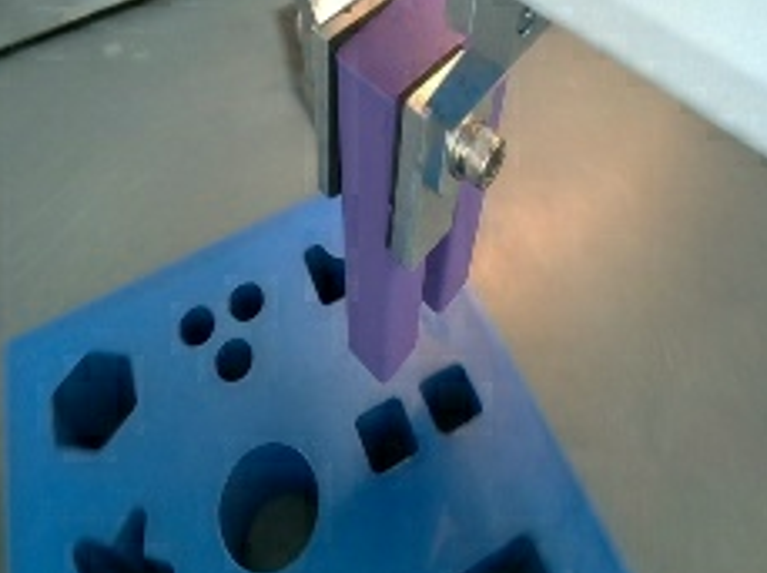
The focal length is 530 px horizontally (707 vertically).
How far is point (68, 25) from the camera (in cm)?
47.9
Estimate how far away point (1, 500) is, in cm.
27.8
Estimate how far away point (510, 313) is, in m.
0.319
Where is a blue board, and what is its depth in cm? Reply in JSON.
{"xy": [453, 557], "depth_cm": 21.1}
